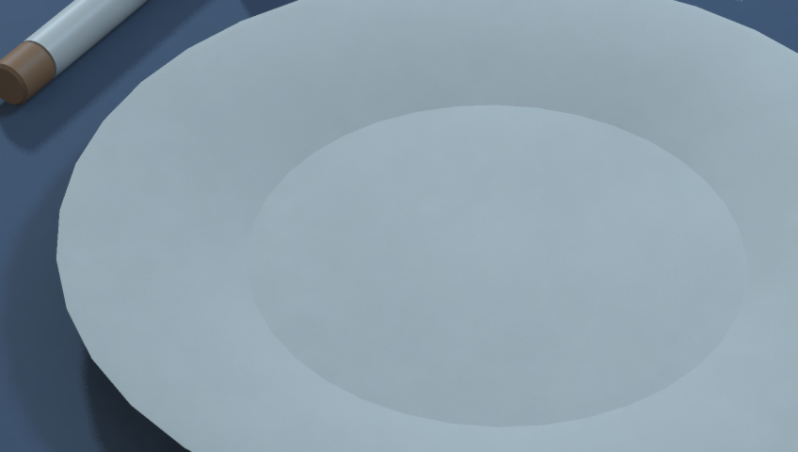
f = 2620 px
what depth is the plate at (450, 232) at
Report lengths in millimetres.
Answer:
731 mm
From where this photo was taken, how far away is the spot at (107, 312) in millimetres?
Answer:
688 mm
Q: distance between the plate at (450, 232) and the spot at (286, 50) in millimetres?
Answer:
88 mm
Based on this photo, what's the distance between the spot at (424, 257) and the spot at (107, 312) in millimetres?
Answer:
91 mm
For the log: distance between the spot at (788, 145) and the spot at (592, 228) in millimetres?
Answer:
64 mm
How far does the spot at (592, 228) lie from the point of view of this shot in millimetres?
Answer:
732 mm
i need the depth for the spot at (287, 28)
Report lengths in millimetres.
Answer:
788 mm
